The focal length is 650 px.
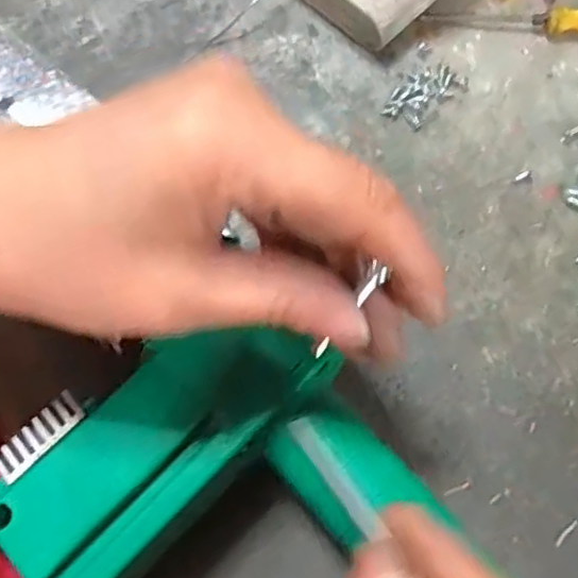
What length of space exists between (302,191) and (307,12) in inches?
8.35

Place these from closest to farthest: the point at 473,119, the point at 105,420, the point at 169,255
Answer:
the point at 169,255 → the point at 105,420 → the point at 473,119

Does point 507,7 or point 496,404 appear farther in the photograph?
point 507,7

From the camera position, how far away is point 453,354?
27.3 centimetres

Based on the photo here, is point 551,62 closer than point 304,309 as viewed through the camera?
No

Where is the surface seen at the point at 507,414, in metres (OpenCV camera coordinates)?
(0.088, 0.049, 0.267)

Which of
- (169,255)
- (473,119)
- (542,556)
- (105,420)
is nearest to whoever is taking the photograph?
(169,255)

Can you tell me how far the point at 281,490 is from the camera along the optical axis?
258 mm

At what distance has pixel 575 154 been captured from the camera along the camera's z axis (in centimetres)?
29.4

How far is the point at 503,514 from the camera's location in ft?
0.84

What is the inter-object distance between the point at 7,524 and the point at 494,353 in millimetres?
185

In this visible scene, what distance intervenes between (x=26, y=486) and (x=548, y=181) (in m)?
0.24

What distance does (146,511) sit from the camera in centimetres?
21.5

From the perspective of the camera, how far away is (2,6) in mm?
327

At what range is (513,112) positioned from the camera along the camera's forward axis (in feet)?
0.99

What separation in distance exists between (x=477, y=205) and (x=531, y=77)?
7.7 cm

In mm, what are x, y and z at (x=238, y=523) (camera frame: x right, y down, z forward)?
(-18, 85, 259)

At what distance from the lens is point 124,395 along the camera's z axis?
22.4 cm

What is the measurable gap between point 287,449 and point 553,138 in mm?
191

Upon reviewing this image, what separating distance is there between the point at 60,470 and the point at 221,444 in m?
0.05

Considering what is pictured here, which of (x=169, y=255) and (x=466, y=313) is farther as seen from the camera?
(x=466, y=313)

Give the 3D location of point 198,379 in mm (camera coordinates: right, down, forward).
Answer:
(-29, 28, 221)

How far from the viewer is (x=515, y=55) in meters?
0.31
